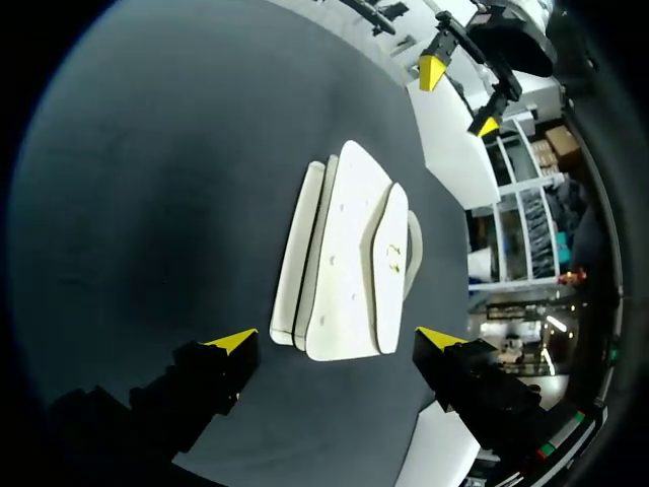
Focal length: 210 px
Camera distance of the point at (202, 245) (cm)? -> 15.3 centimetres
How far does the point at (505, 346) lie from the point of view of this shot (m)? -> 2.314 metres
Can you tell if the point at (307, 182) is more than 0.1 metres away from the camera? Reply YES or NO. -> YES
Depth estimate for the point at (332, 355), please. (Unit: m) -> 0.151 metres
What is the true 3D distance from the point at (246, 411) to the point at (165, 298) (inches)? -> 4.9 inches
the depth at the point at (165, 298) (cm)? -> 12.7 centimetres
